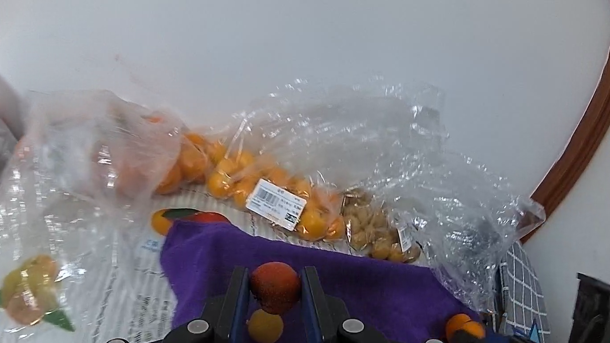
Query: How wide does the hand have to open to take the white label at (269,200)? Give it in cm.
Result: 3.7 cm wide.
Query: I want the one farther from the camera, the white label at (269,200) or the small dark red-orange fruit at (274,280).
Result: My answer is the white label.
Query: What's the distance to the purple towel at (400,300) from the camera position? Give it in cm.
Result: It's roughly 27.4 cm from the lens.
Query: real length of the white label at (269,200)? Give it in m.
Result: I'd say 0.058 m.
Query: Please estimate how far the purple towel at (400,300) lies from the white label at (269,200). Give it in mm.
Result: Best guess: 189 mm.
